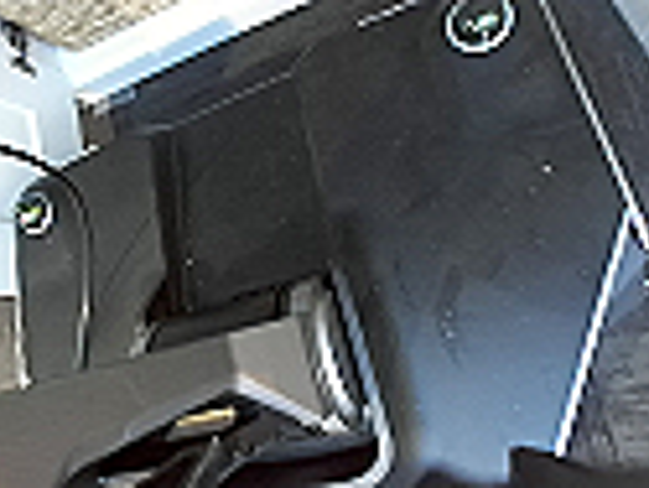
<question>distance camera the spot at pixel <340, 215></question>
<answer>0.436 m</answer>
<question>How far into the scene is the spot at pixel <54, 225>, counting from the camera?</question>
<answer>0.544 m</answer>
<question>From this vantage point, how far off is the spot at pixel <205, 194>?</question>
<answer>0.527 m</answer>
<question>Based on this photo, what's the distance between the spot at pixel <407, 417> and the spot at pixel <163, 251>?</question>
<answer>0.303 m</answer>
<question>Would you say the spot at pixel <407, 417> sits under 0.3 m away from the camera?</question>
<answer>no</answer>
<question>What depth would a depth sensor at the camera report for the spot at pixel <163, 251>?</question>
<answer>0.492 m</answer>
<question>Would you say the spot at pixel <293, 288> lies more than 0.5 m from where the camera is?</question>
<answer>no</answer>
